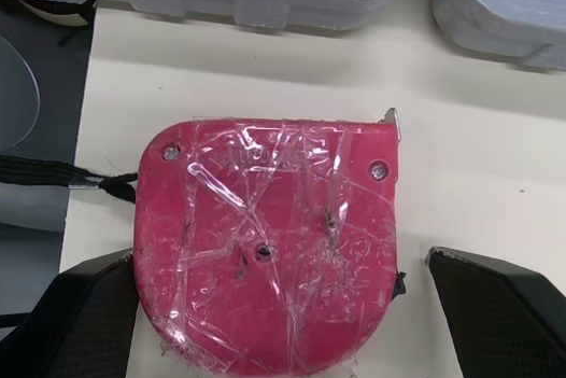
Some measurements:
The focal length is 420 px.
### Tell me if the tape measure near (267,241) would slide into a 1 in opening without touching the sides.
No

